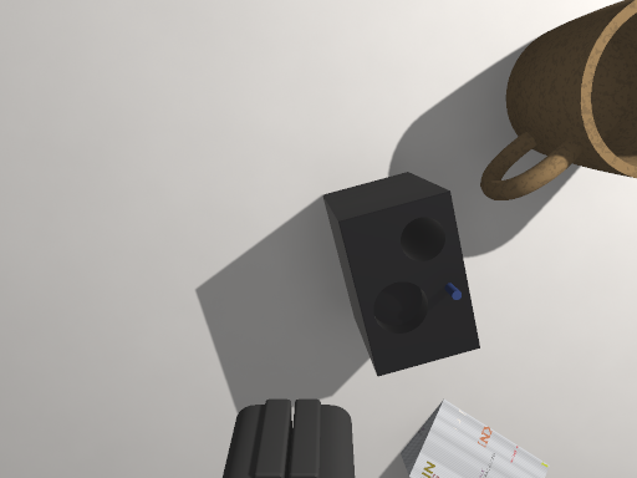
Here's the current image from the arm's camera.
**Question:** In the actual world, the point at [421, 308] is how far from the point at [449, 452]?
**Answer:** around 13.8 centimeters

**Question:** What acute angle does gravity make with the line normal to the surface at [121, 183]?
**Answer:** around 0°

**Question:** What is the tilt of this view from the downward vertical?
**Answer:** around 15°

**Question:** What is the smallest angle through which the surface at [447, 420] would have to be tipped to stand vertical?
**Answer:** around 64°

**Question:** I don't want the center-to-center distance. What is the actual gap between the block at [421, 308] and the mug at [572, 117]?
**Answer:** around 2.6 centimeters

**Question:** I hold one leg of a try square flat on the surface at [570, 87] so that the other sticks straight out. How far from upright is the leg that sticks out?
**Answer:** around 90°

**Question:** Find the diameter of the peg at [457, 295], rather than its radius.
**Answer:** around 0.4 centimeters

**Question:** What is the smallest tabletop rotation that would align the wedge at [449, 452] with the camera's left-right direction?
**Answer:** around 35°

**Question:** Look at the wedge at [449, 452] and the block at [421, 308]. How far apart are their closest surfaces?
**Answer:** around 7.2 centimeters

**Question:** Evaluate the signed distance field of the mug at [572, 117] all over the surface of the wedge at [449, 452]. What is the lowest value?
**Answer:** around 14.4 centimeters

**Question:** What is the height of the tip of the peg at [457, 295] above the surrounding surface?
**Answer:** around 1.0 centimeters

